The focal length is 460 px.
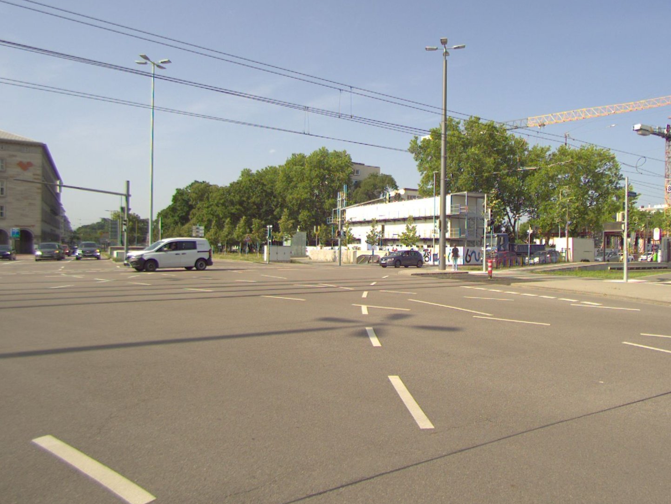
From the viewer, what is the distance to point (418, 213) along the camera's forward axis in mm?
61862

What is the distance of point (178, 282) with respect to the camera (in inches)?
624

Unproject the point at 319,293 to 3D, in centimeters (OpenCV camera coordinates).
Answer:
(-41, 113, 1311)

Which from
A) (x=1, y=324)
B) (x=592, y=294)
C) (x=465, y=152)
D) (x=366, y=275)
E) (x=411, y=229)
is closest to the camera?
(x=1, y=324)

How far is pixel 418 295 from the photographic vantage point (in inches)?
503

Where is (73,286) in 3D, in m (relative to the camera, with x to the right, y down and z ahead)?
(-7.62, 0.96, 14.21)

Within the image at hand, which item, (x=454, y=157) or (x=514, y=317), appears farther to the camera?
(x=454, y=157)

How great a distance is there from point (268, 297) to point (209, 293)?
178 cm

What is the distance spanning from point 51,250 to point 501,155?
62.8 meters

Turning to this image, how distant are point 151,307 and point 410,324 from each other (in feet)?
18.2

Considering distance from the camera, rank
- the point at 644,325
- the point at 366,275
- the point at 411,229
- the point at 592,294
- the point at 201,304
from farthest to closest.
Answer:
the point at 411,229, the point at 366,275, the point at 592,294, the point at 201,304, the point at 644,325

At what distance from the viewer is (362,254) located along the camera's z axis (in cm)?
5709

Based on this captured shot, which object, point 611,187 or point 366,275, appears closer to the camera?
point 366,275

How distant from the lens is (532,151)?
71.2m

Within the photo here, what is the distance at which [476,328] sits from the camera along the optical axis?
26.4 feet

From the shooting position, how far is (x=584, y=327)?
8.33m

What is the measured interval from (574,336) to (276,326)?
5.10 metres

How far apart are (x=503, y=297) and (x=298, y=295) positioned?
225 inches

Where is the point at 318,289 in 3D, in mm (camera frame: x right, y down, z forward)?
(-513, 1101, 14215)

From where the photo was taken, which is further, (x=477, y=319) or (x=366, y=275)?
(x=366, y=275)

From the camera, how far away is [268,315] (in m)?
9.07

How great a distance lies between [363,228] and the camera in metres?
76.4

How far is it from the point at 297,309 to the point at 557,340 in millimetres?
5309
